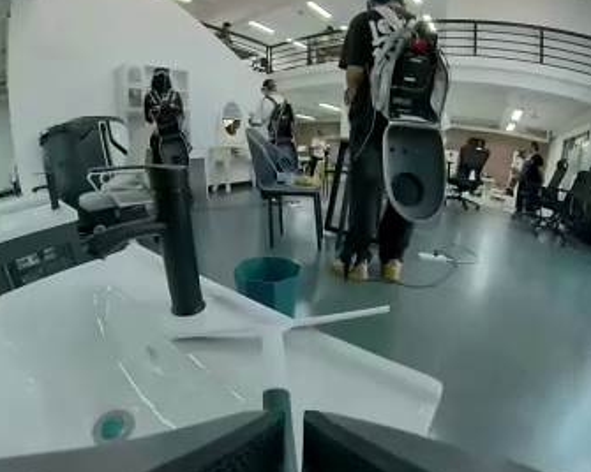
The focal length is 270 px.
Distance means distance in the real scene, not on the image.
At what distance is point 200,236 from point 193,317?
185.9cm

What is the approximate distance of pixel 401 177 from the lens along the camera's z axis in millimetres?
1197

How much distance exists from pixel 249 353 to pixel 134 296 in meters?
0.215

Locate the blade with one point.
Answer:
[283, 330]

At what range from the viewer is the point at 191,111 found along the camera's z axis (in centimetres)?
367.8

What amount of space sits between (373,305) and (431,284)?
471 mm

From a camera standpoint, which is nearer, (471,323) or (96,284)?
(96,284)

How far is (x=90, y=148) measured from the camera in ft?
6.004

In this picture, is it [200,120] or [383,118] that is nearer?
[383,118]

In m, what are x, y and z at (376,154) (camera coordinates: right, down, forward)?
(0.376, -0.390, 1.215)

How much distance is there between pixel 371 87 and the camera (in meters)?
1.088

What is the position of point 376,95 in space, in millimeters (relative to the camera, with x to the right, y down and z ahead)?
(341, -607, 1073)

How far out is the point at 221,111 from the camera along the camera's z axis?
4.160 m

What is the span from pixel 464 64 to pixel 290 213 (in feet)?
14.657

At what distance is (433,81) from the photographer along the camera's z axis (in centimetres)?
105.1

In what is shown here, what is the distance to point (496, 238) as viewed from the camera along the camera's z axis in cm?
243.1

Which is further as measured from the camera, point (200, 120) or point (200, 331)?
point (200, 120)

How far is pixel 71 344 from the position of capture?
0.872ft

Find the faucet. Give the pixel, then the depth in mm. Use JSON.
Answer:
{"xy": [179, 250], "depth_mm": 280}
